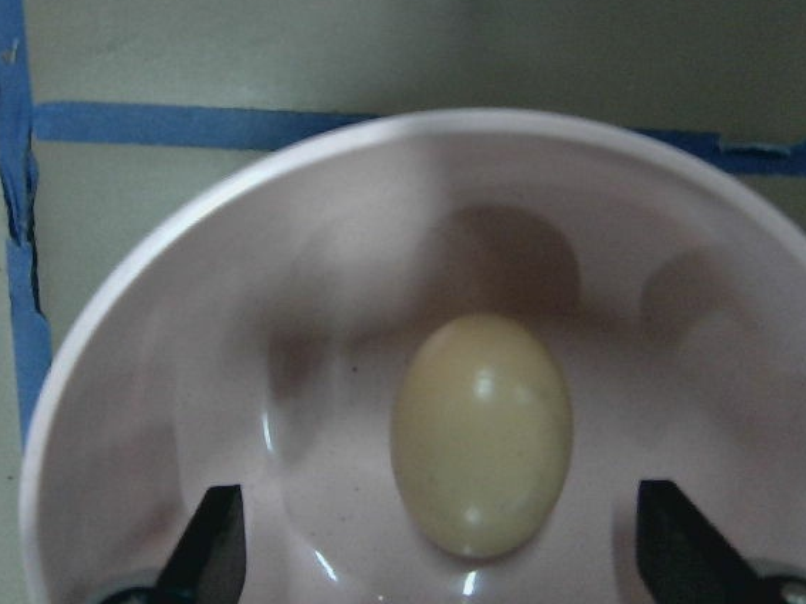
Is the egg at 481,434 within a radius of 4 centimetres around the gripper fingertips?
Yes
